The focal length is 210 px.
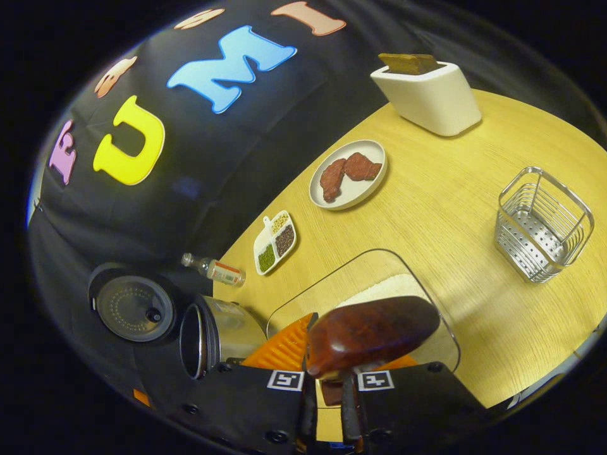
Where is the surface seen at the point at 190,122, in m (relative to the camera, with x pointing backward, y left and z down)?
(-0.489, 0.378, -0.379)

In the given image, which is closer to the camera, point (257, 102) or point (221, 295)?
point (257, 102)

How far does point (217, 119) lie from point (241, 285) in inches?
23.26

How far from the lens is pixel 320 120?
0.59m

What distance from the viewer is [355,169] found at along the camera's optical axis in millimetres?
411

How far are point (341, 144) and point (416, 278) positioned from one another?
0.48 metres

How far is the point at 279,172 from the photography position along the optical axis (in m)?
0.68

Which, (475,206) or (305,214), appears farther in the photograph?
(305,214)

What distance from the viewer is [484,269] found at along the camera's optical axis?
0.17m

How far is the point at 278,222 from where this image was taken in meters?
0.55

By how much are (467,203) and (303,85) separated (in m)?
0.61

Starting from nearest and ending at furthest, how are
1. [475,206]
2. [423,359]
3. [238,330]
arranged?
1. [423,359]
2. [475,206]
3. [238,330]

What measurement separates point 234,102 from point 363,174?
19.18 inches

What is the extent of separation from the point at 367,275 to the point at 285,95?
0.63 metres

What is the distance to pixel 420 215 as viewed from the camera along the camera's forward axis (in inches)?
10.76

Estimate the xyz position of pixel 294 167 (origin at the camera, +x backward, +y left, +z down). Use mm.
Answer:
(-679, 36, -235)

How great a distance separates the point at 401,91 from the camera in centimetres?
25.9

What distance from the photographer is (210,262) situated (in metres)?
0.51

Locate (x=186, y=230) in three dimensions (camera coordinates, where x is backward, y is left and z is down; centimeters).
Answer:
(-70.5, 46.5, 1.2)

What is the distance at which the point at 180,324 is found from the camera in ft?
1.24

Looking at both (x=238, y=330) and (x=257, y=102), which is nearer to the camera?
(x=238, y=330)

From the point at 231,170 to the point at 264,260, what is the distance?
36.4 cm

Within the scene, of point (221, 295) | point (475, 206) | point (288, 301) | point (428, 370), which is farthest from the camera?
point (221, 295)
